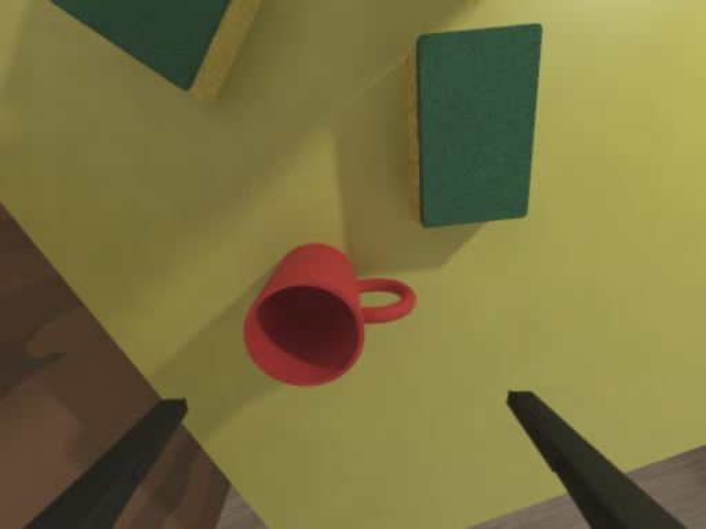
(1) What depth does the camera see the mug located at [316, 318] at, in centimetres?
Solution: 24.6 centimetres
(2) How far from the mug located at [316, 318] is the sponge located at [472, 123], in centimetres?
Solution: 17.8 centimetres
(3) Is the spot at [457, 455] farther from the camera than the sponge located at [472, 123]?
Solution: yes
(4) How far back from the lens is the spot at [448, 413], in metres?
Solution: 0.287 metres
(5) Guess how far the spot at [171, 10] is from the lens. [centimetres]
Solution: 15.2 centimetres
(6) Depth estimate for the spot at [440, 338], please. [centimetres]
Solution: 26.2 centimetres
